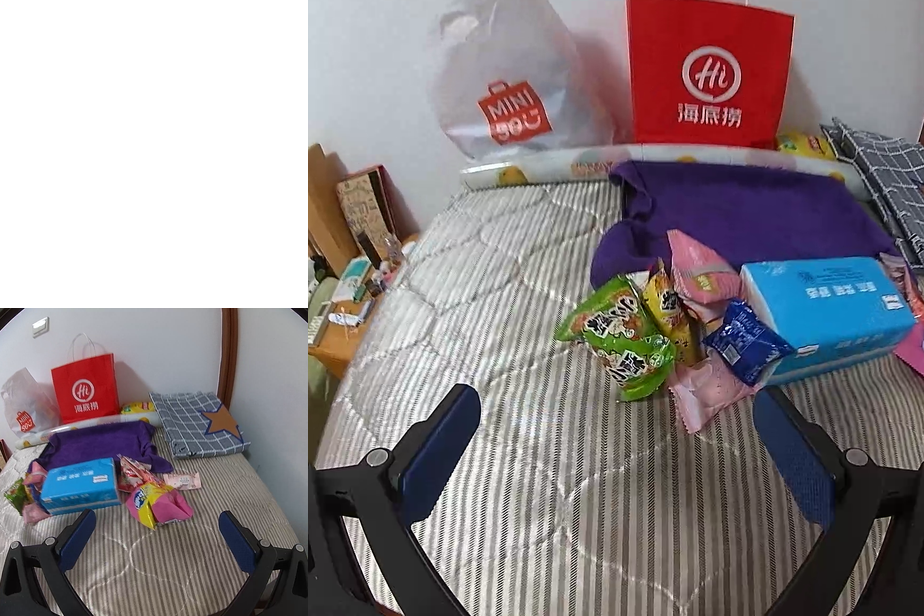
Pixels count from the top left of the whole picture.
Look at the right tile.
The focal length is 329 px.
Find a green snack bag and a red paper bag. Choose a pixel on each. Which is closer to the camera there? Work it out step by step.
Green snack bag: at (622, 337), depth ≈ 19.1 cm
Red paper bag: at (710, 71), depth ≈ 36.3 cm
Depths: 19.1 < 36.3
Closer to the camera: green snack bag
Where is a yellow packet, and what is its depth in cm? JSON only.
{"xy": [667, 310], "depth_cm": 23.1}
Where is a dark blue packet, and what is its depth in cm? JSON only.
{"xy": [747, 342], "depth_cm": 19.7}
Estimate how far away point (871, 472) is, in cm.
5.5
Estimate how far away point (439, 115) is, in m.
0.395
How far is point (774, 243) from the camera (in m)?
0.343
